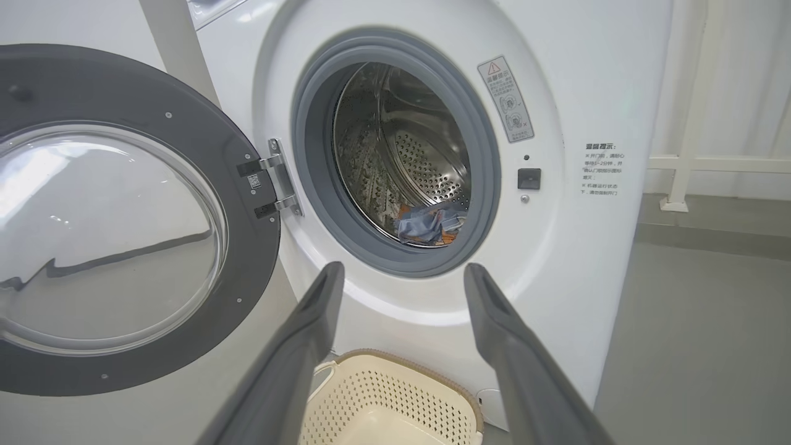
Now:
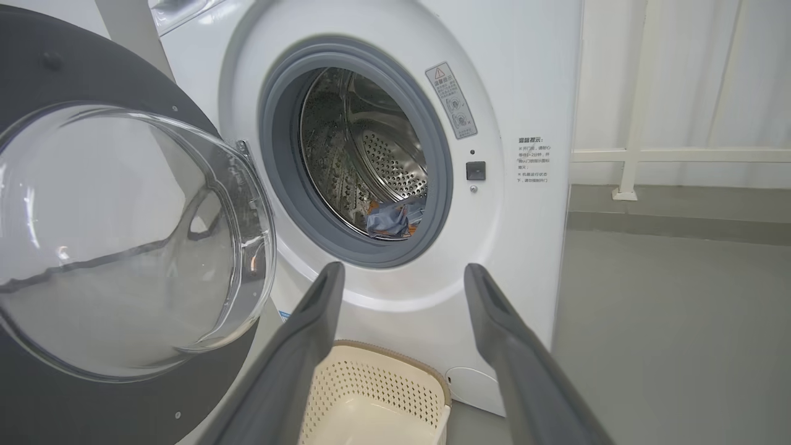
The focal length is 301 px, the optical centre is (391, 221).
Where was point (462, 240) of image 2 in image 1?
[506, 253]
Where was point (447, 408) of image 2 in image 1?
[479, 434]
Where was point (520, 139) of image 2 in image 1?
[588, 146]
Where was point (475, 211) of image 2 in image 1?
[525, 223]
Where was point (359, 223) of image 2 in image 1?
[389, 227]
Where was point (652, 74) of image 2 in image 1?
[711, 76]
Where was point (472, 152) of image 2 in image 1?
[526, 157]
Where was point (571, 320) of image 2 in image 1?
[613, 341]
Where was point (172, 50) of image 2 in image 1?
[206, 45]
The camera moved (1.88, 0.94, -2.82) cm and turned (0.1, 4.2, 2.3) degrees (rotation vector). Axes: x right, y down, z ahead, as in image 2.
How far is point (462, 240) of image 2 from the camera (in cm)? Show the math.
Match in image 1: (506, 253)
Lens distortion: small
Without the rotation = (506, 253) rotated by (-0.1, -4.2, -2.3) degrees = (483, 249)
Shift in x = 483 − 462 = 21 px
Pixels from centre = 483 − 391 = 92 px
Depth = (focal length × move right − pixels from centre × move ahead) / shift = (301 × 1.88 − 92 × (-2.82)) / 21 = (565.88 − (-259.44)) / 21 = 825.32 / 21 = 39.3 cm
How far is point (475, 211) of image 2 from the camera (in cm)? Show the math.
Match in image 1: (525, 223)
Lens distortion: small
Without the rotation = (525, 223) rotated by (-0.1, -4.2, -2.3) degrees = (499, 219)
Shift in x = 499 − 475 = 24 px
Pixels from centre = 499 − 391 = 108 px
Depth = (focal length × move right − pixels from centre × move ahead) / shift = (301 × 1.88 − 108 × (-2.82)) / 24 = (565.88 − (-304.56)) / 24 = 870.44 / 24 = 36.3 cm
